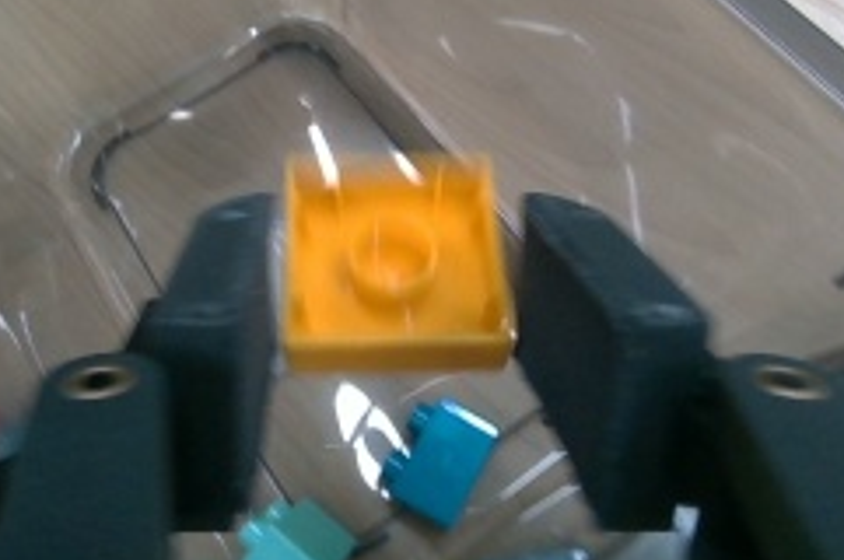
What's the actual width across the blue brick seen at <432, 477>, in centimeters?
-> 2.0 cm.
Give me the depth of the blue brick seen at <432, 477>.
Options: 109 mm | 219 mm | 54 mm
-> 219 mm
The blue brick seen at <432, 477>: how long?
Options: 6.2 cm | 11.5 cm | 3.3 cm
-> 3.3 cm
